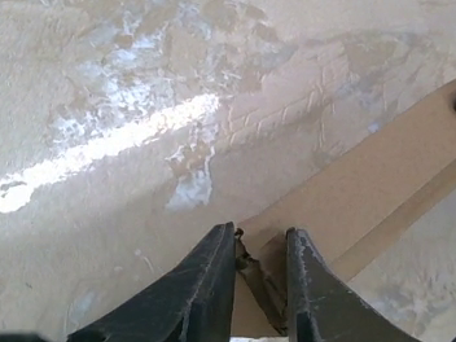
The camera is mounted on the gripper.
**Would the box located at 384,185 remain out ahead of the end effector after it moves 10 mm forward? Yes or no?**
Yes

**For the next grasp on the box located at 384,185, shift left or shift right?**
My answer: right.

